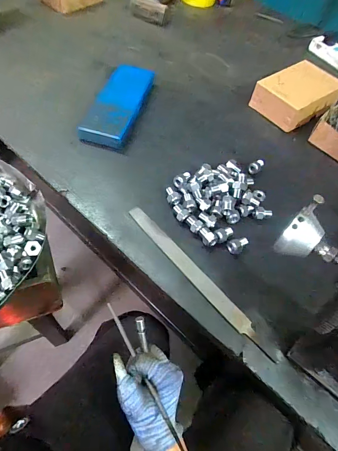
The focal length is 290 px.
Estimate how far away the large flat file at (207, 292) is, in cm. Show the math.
Edge pixels: (128, 212), (283, 356)
True size: about 31.7 cm
Size in the image = sqrt((283 - 128)^2 + (356 - 212)^2) = 212 px
Distance = focal length * true size / size in the image = 290 * 31.7 / 212 = 43.4 cm
